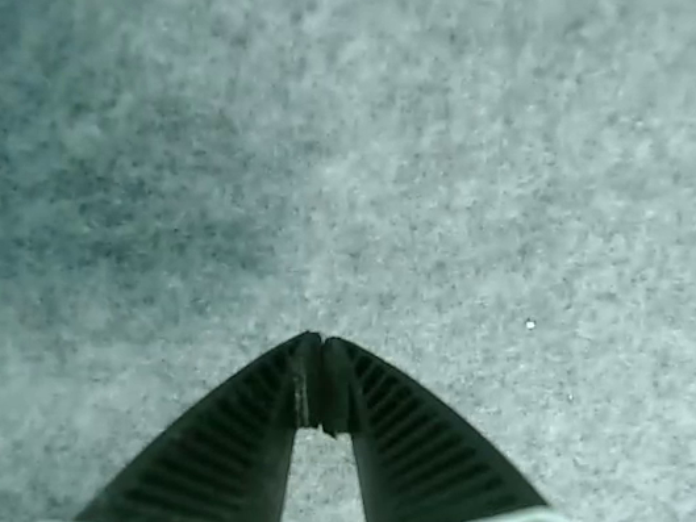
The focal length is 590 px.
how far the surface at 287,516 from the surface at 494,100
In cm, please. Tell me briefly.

It's about 12.0 centimeters.

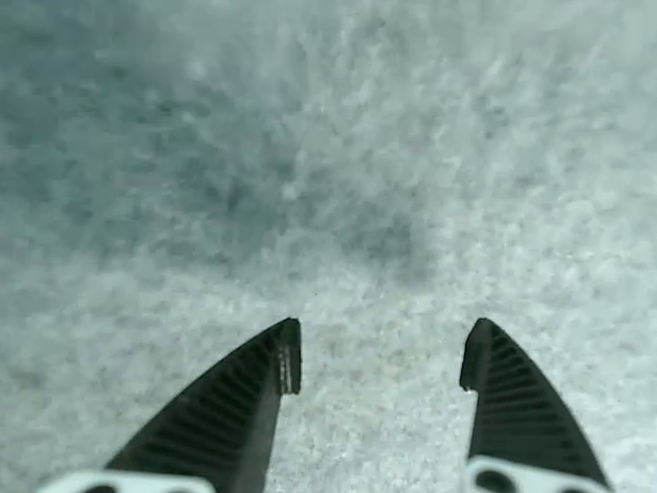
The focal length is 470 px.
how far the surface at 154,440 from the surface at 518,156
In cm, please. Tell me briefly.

It's about 10.6 centimeters.

